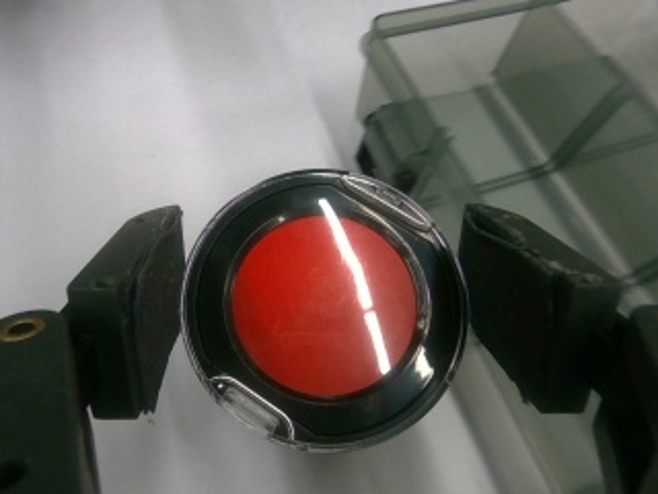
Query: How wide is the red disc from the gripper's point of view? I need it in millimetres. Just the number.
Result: 34
